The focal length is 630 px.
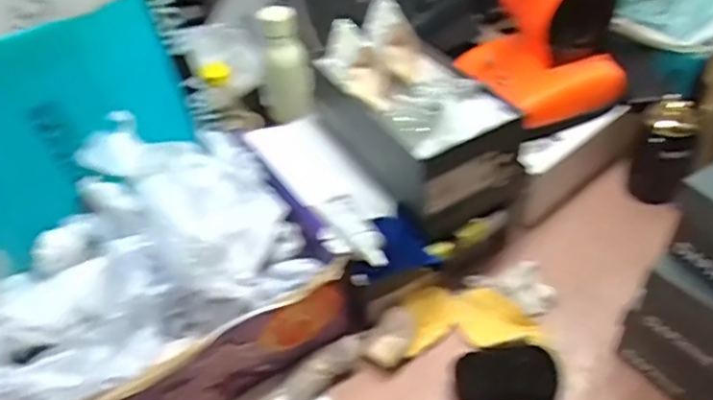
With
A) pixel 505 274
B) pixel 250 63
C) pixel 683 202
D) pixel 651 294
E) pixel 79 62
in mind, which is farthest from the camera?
pixel 250 63

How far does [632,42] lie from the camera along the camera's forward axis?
1.012 meters

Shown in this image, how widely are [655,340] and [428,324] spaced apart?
0.260 m

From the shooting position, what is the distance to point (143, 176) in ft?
2.365

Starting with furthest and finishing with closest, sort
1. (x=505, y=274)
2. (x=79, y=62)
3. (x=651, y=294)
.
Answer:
1. (x=505, y=274)
2. (x=79, y=62)
3. (x=651, y=294)

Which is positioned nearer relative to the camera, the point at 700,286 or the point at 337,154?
the point at 700,286

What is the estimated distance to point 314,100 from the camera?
3.095 feet

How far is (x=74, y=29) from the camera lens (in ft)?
2.304

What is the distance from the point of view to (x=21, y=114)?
2.324 ft

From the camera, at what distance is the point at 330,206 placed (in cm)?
80.4

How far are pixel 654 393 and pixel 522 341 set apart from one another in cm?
15.5

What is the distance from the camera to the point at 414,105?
755 mm

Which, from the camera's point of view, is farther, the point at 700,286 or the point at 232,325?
the point at 232,325

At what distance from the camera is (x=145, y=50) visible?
2.452 ft

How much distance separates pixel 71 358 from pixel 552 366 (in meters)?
0.516

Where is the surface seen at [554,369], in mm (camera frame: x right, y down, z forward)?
(230, 197, 719)

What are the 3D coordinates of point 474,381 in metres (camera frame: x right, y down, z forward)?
(0.137, 0.211, 0.725)

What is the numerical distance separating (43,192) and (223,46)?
41.0 cm

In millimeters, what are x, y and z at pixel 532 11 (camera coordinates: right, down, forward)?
(255, -274, 892)

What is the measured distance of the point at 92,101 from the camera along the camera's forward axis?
0.740m

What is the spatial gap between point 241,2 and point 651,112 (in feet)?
2.553

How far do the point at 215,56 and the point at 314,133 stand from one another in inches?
10.53

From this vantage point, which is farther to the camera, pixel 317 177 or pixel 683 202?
pixel 317 177
